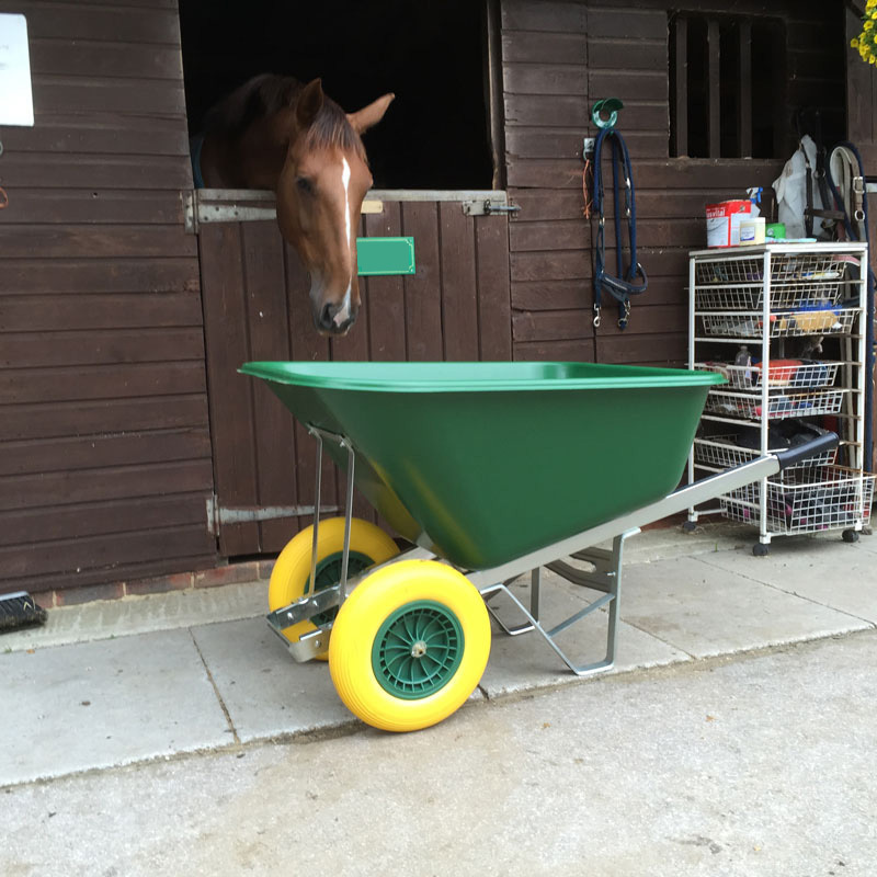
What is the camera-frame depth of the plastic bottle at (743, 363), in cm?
443.4
